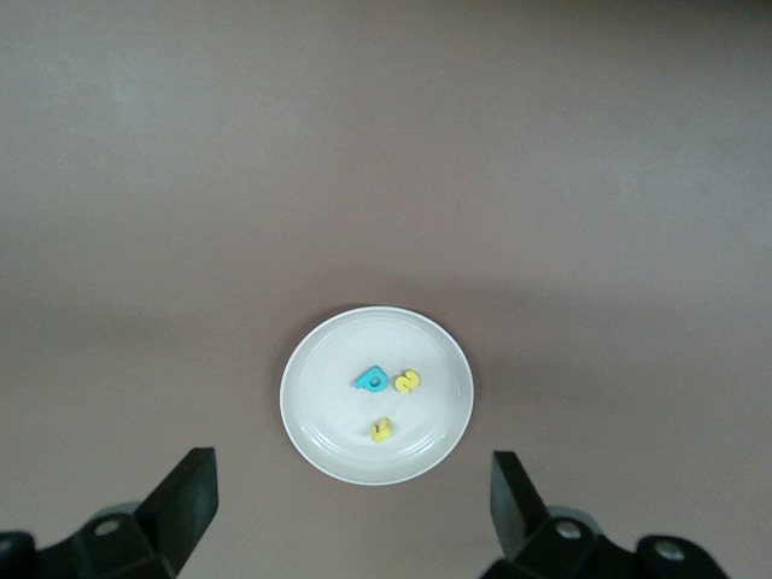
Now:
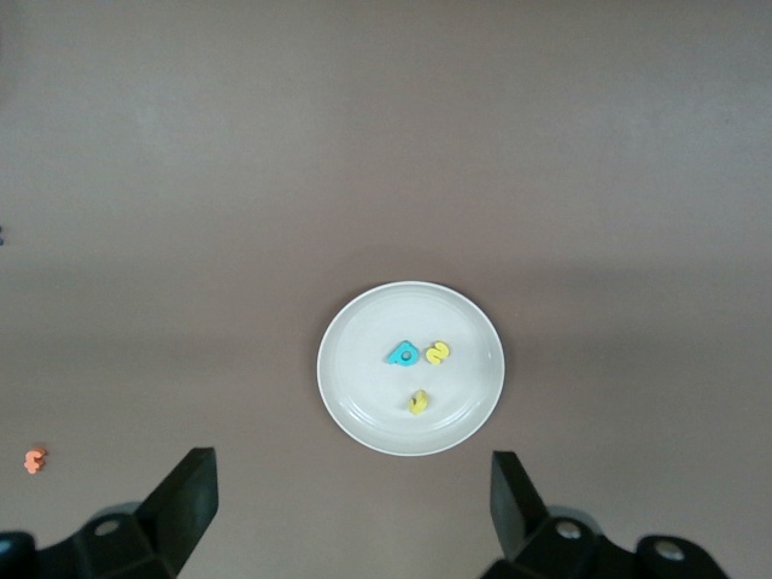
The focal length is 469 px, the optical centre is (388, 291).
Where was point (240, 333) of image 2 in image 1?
[200, 340]
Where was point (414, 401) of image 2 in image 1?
[377, 428]
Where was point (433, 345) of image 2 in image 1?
[404, 373]
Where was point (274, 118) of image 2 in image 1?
[268, 119]
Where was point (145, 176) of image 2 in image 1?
[115, 159]
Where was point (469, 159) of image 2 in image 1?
[464, 191]
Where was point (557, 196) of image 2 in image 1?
[544, 239]
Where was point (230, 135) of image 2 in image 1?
[219, 129]
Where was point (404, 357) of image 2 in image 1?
[373, 383]
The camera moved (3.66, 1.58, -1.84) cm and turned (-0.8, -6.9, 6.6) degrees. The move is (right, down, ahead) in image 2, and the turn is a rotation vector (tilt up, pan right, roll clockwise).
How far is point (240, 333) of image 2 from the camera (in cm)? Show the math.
Same point in image 1: (200, 340)
Lens distortion: small
Corrected for the turn = (200, 340) rotated by (0.8, 6.9, -6.6) degrees = (269, 349)
Parallax in x = 269 − 240 = 29 px
Pixels from centre = 269 − 388 = -119 px
Depth = (focal length × move right − pixels from centre × move ahead) ÷ parallax = (469 × 3.66 − (-119) × (-1.84)) ÷ 29 = (1716.54 − 218.96) ÷ 29 = 1497.58 ÷ 29 = 51.6 cm
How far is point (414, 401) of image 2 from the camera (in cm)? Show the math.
Same point in image 1: (377, 428)
Lens distortion: small
Corrected for the turn = (377, 428) rotated by (0.8, 6.9, -6.6) degrees = (449, 419)
Parallax in x = 449 − 414 = 35 px
Pixels from centre = 449 − 388 = 61 px
Depth = (focal length × move right − pixels from centre × move ahead) ÷ parallax = (469 × 3.66 − 61 × (-1.84)) ÷ 35 = (1716.54 − (-112.24)) ÷ 35 = 1828.78 ÷ 35 = 52.3 cm
